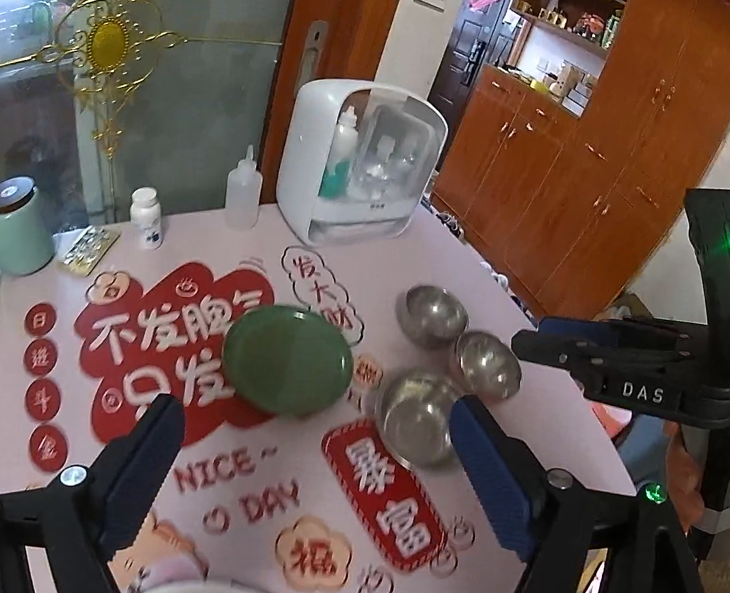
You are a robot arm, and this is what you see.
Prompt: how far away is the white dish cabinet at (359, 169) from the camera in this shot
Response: The camera is 64.2 cm from the white dish cabinet at (359, 169).

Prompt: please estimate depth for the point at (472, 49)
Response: About 243.3 cm.

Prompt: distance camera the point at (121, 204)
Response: Depth: 59.2 cm.

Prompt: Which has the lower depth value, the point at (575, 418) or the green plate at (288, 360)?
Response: The green plate at (288, 360) is closer.

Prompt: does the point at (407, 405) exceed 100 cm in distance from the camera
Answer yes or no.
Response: no

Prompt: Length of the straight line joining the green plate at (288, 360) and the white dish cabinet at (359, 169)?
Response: Roughly 35.5 cm.

